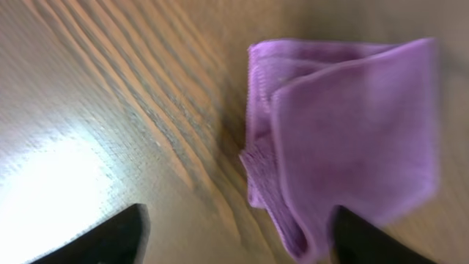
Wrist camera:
The cloth at [341, 149] lies at roughly 0.173 m from the camera.
The side-to-side move that centers the gripper on the cloth at [341, 149] is 0.077 m right.
